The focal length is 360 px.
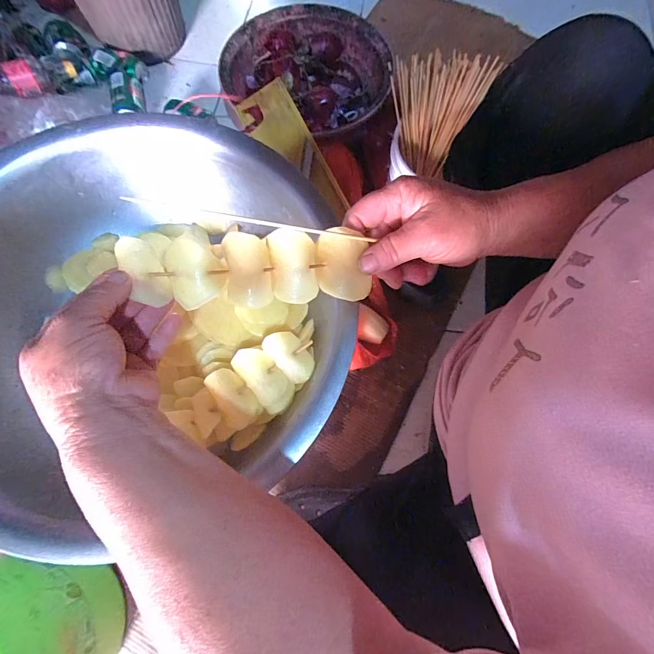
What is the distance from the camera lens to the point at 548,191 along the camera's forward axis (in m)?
0.27

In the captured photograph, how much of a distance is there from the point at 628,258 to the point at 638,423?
8.2 centimetres

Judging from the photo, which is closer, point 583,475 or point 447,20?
point 583,475

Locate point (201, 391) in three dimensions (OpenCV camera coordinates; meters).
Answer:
(-0.128, 0.066, 0.363)

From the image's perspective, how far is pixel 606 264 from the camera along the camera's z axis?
0.18m

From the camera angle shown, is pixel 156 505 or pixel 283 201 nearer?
pixel 156 505

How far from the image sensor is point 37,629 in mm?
379

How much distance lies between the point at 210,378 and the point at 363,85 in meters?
0.75

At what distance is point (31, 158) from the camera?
35.0 centimetres

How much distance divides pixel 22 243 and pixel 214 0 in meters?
0.92

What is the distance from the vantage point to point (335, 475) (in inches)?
23.64

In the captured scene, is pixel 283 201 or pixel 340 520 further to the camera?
pixel 283 201

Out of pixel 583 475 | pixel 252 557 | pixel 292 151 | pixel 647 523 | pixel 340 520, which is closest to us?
pixel 647 523

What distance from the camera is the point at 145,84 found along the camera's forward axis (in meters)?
0.81

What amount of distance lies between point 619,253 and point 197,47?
3.387ft

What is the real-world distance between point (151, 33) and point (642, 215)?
39.58 inches

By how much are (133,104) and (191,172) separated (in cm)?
49.3

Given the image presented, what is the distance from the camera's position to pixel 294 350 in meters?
0.35

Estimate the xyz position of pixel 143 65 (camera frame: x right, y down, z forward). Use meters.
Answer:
(-0.419, -0.598, 0.813)

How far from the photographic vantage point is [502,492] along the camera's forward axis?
16.3 cm

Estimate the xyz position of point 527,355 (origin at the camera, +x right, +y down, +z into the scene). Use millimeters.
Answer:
(104, 15, 185)

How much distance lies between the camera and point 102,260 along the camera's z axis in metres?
0.44

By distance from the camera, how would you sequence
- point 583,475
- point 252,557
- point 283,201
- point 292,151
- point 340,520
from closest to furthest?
point 583,475 < point 252,557 < point 340,520 < point 283,201 < point 292,151
